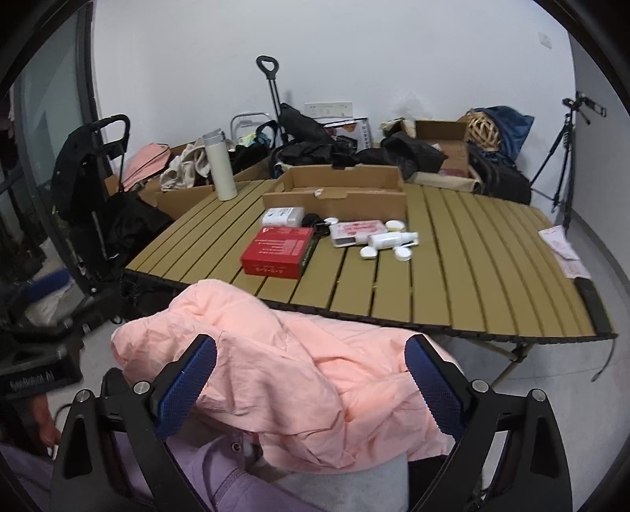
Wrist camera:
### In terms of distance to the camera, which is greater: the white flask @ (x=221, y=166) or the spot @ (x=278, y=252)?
white flask

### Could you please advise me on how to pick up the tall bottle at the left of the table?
Grip it around the middle and keep it upright.

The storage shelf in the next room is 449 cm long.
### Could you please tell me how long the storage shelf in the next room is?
449 cm

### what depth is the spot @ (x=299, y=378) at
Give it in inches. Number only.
6.6

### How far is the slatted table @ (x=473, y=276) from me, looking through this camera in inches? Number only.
13.7

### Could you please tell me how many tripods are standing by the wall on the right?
There is one tripod.

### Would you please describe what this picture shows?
A slatted table holds boxes, bottles and bags against a white wall, with a pink padded cloth heaped in front of it and two dark gripper jaws in the foreground.

